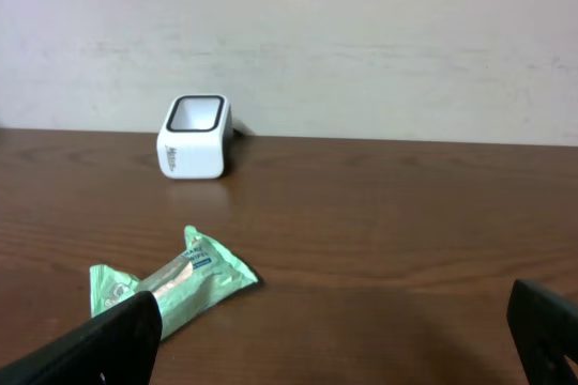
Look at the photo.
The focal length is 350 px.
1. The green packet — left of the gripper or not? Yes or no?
Yes.
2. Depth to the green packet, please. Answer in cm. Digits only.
27.5
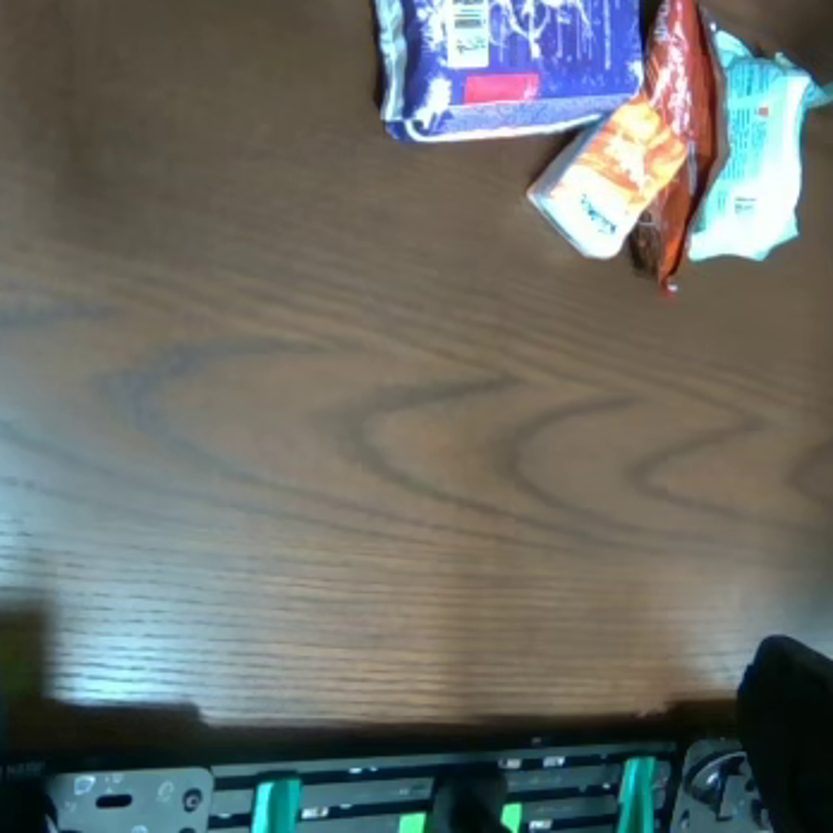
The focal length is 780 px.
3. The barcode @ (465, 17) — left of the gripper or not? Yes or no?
No.
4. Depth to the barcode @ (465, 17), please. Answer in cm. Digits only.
33.8
